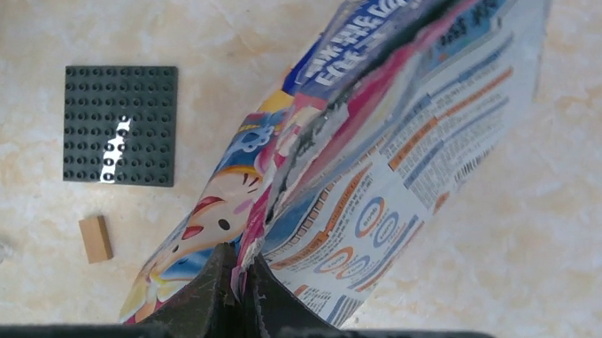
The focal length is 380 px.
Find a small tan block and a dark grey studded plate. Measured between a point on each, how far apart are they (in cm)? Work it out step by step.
Small tan block: pixel (93, 228), depth ~ 42.3 cm
Dark grey studded plate: pixel (119, 109), depth ~ 41.3 cm
Gap across the image ~ 13.4 cm
Depth gap = 42.3 - 41.3 = 1.0 cm
Straight-line distance = sqrt(gap across the image**2 + depth gap**2) = sqrt(13.4**2 + 1.0**2) = 13.4 cm
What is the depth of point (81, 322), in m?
0.45
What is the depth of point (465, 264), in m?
0.38
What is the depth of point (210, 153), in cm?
40.9
